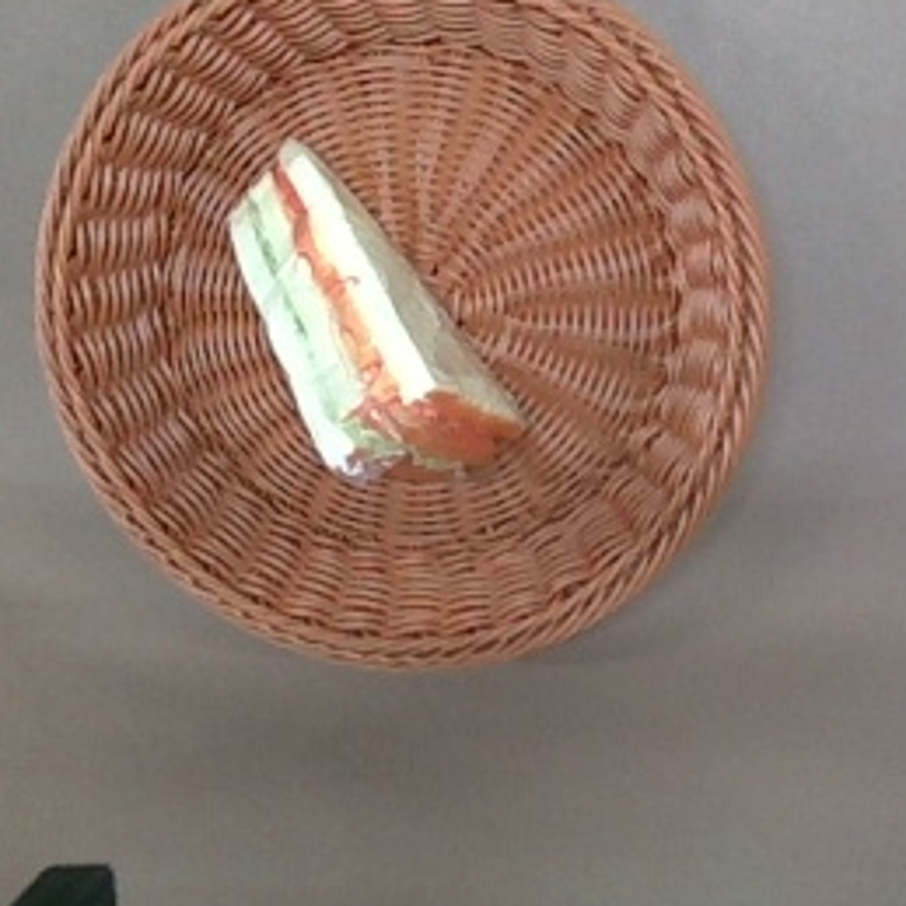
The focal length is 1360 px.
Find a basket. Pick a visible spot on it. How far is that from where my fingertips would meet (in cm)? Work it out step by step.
Where the fingertips would meet: at (527, 890), depth ~ 16.3 cm
Basket: at (522, 138), depth ~ 56.2 cm
Forward = object depth - fingertip depth = 56.2 - 16.3 = 39.9 cm
Right of the fingertips ~ -3.2 cm
Down from the fingertips ~ -18.4 cm
Distance = sqrt(forward**2 + right**2 + down**2) = sqrt(39.9**2 + (-3.2)**2 + (-18.4)**2) = 44.1 cm
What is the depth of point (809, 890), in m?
0.64
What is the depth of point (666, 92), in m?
0.52
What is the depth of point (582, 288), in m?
0.57
